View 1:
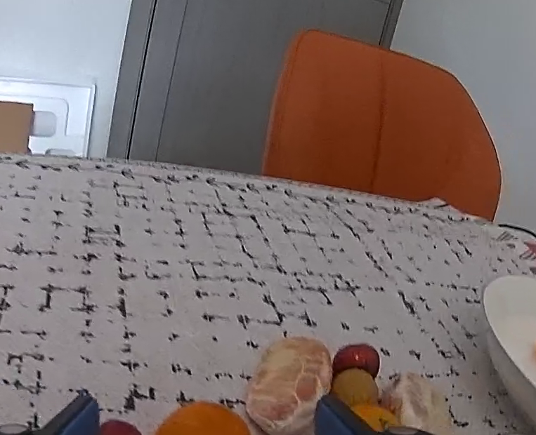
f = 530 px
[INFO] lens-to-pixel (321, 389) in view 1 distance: 23 cm
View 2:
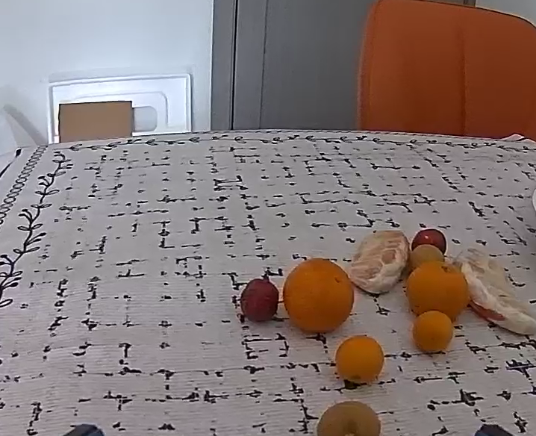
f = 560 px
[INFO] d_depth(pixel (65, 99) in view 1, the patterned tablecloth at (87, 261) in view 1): 123 cm
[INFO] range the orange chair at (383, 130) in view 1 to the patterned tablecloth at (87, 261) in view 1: 66 cm
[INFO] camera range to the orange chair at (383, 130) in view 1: 86 cm
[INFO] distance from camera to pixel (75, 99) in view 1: 154 cm
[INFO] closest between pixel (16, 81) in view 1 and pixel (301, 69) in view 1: Pixel (301, 69) in view 1
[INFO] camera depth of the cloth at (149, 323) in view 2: 31 cm
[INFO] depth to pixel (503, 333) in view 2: 32 cm
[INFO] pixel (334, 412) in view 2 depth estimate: 23 cm
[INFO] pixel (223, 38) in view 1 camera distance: 161 cm
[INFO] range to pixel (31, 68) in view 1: 148 cm
